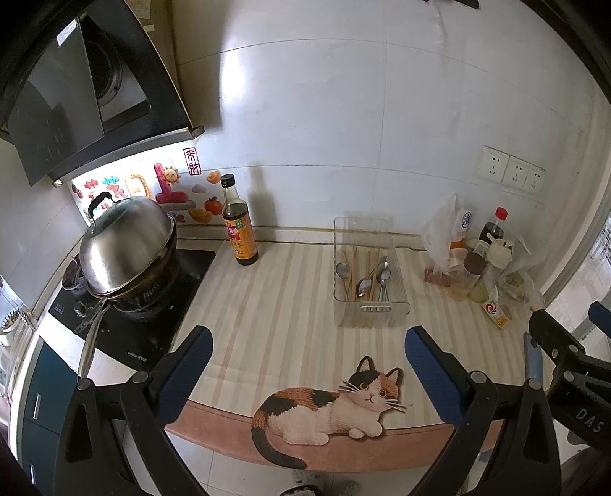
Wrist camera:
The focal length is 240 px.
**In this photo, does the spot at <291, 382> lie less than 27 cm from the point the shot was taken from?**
no

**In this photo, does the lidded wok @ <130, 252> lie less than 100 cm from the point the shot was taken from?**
yes

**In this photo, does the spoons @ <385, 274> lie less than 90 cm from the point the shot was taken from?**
yes

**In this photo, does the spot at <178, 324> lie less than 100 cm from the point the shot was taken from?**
yes

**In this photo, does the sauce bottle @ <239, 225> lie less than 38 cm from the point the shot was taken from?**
no

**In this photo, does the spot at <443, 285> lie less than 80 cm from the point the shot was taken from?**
yes

